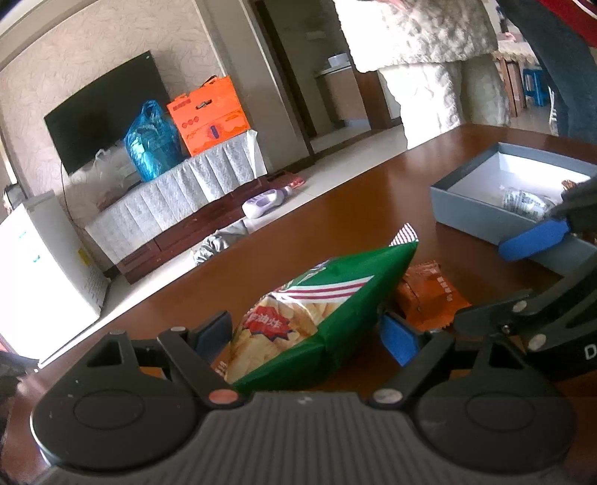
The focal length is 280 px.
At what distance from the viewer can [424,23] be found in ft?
1.448

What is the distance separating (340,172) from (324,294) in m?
1.877

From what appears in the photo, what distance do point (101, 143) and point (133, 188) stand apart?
43.6 centimetres

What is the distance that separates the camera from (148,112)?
4.586 feet

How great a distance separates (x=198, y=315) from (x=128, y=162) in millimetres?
1789

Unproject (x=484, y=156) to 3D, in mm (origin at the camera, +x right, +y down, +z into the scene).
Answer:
(231, -116, 289)

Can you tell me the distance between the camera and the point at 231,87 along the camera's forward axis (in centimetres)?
140.5

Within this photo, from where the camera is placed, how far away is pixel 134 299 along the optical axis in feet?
4.517

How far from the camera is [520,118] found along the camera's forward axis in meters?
1.833

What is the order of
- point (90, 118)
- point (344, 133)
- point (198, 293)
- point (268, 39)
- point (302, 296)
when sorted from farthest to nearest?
point (344, 133) > point (268, 39) > point (90, 118) > point (198, 293) > point (302, 296)

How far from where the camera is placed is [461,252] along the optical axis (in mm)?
231

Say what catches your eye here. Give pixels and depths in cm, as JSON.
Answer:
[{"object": "orange carton", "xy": [209, 115], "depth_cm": 145.1}, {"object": "television", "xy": [104, 108], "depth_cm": 134.3}, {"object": "blue plastic bag", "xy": [149, 141], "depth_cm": 138.0}, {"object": "pale quilted coat", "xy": [428, 56], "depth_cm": 49.1}, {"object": "brown table", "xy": [335, 194], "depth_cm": 42.4}]

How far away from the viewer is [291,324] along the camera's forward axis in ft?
0.414

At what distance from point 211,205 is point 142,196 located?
0.447 meters

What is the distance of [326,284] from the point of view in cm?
13.6

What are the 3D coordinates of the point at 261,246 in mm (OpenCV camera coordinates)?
(-59, 0, 371)

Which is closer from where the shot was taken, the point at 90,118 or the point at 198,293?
the point at 198,293

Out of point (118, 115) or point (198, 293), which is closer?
point (198, 293)
